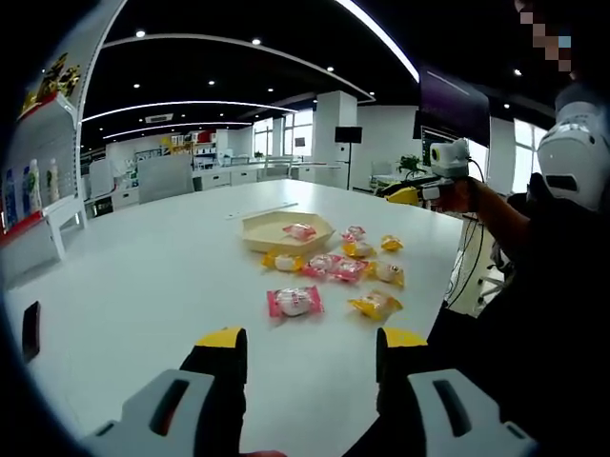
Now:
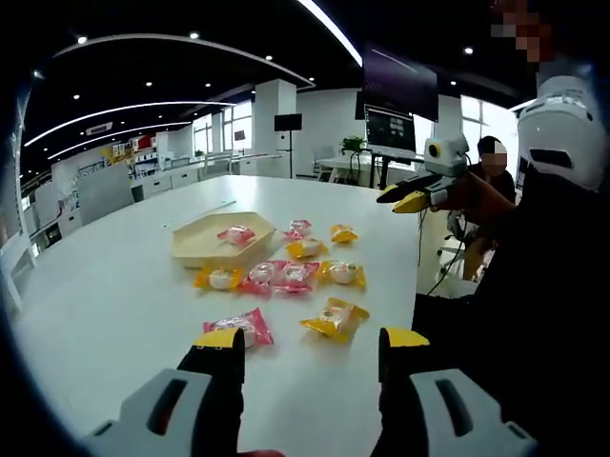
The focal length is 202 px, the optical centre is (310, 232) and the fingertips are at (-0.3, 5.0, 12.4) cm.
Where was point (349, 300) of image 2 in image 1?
[388, 294]
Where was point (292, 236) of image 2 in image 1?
[347, 239]
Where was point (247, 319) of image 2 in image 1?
[306, 291]
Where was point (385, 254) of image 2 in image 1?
[424, 264]
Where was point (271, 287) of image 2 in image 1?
[326, 273]
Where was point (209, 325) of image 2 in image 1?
[273, 292]
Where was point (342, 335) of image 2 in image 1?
[378, 316]
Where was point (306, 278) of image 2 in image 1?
[356, 271]
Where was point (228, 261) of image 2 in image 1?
[292, 249]
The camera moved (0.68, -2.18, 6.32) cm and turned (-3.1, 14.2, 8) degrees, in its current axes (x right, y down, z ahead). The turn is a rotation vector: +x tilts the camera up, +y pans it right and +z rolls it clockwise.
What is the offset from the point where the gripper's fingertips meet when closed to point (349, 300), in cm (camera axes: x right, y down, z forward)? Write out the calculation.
Match in image 1: (388, 294)
Lens distortion: small
With the camera's turn undone = (388, 294) rotated by (3.1, -14.2, -8) degrees = (340, 271)
Disparity in y = 271 - 300 = -29 px
Pixels from centre = 271 - 232 = 39 px
Depth = (focal length * move down - pixels from centre * move ahead) / disparity = (202 * (-2.18) - 39 * 6.32) / (-29) = (-440.36 - 246.48) / (-29) = -686.84 / (-29) = 23.7 cm
Right of the camera: about 4.8 cm
Down from the camera: about 8.5 cm
Offset = (right, down, depth) - fingertips = (4.8, 8.5, 23.7) - (-0.3, 5.0, 12.4) = (5.1, 3.5, 11.3) cm
Between the fingers? no
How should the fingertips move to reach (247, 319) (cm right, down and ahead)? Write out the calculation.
Match in image 1: (306, 291)
Lens distortion: too large to triangulate
Depth: about 18.3 cm
Right of the camera: about -6.4 cm
Down from the camera: about 8.8 cm
Offset = (right, down, depth) - fingertips = (-6.4, 8.8, 18.3) - (-0.3, 5.0, 12.4) = (-6.1, 3.8, 5.9) cm
Between the fingers? no
